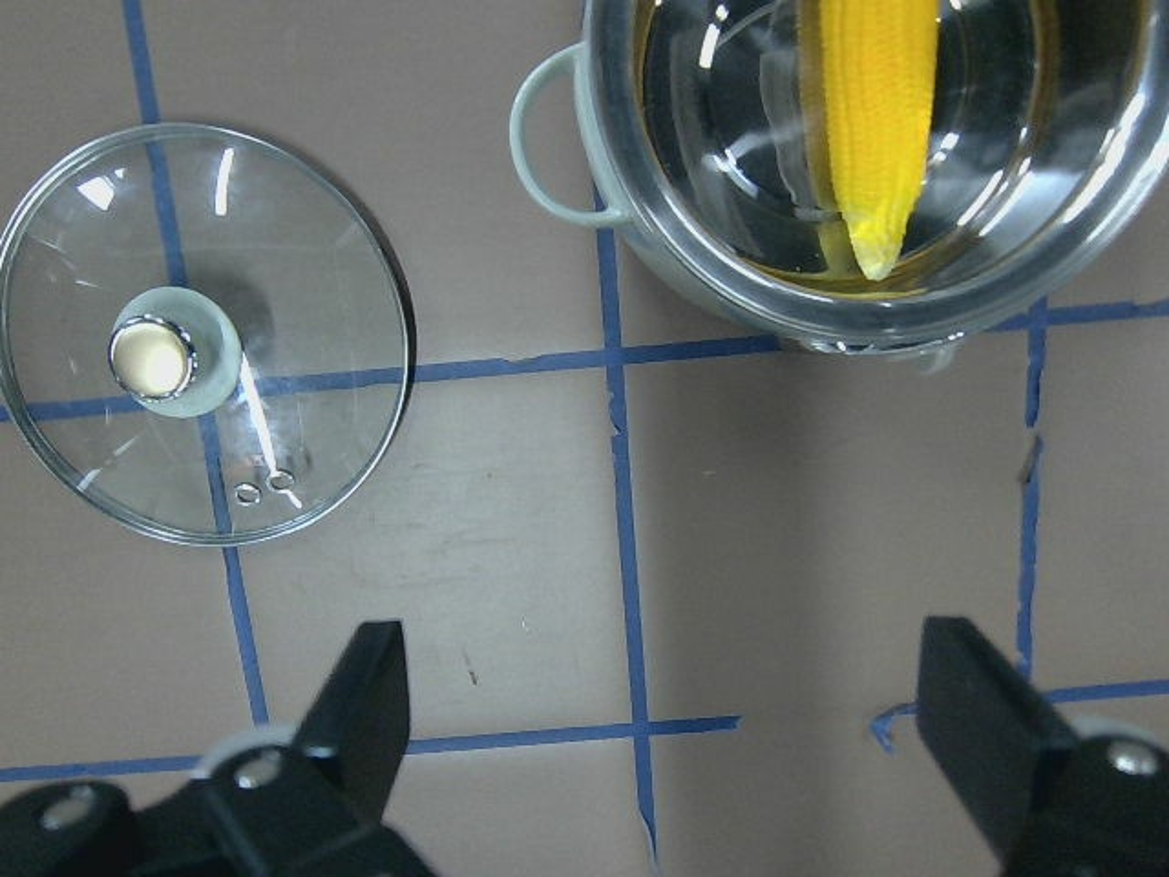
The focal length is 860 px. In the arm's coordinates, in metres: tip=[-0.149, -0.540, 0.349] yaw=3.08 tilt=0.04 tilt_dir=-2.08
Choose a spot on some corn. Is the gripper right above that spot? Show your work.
Corn: pixel (879, 44)
Going straight down, the gripper lands at: (623, 403)
Gap right in the picture: about 0.107 m
Gap up in the picture: about 0.165 m
Picture right, in the arm's axes = (cos(yaw), sin(yaw)) = (cos(3.08), sin(3.08)) = (-0.998, 0.062)
Picture up, in the arm's axes = (-sin(yaw), cos(yaw)) = (-0.062, -0.998)
Move = gap right * picture right + gap up * picture up = 0.107 * (-0.998, 0.062) + 0.165 * (-0.062, -0.998) = (-0.117, -0.158) m
Goal = tip + move = (-0.149, -0.540) + (-0.117, -0.158) = (-0.266, -0.698) m
Distance to move = sqrt((-0.117)^2 + (-0.158)^2) = 0.197 m
Lined up (within 0.02 m)? 0.197 >= 0.02, so no
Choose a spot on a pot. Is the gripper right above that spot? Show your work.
Pot: pixel (700, 123)
Going straight down, the gripper lands at: (623, 403)
Gap right in the picture: about 0.038 m
Gap up in the picture: about 0.144 m
Picture right, in the arm's axes = (cos(yaw), sin(yaw)) = (cos(3.08), sin(3.08)) = (-0.998, 0.062)
Picture up, in the arm's axes = (-sin(yaw), cos(yaw)) = (-0.062, -0.998)
Move = gap right * picture right + gap up * picture up = 0.038 * (-0.998, 0.062) + 0.144 * (-0.062, -0.998) = (-0.047, -0.141) m
Goal = tip + move = (-0.149, -0.540) + (-0.047, -0.141) = (-0.196, -0.681) m
Distance to move = sqrt((-0.047)^2 + (-0.141)^2) = 0.149 m
Lined up (within 0.02 m)? 0.149 >= 0.02, so no
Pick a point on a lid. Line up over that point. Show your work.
Lid: pixel (205, 342)
Going straight down, the gripper lands at: (623, 403)
Gap right in the picture: about -0.217 m
Gap up in the picture: about 0.042 m
Picture right, in the arm's axes = (cos(yaw), sin(yaw)) = (cos(3.08), sin(3.08)) = (-0.998, 0.062)
Picture up, in the arm's axes = (-sin(yaw), cos(yaw)) = (-0.062, -0.998)
Move = gap right * picture right + gap up * picture up = -0.217 * (-0.998, 0.062) + 0.042 * (-0.062, -0.998) = (0.214, -0.055) m
Goal = tip + move = (-0.149, -0.540) + (0.214, -0.055) = (0.065, -0.595) m
Distance to move = sqrt(0.214^2 + (-0.055)^2) = 0.221 m
Lined up before the move (within 0.02 m)? 0.221 >= 0.02, so no
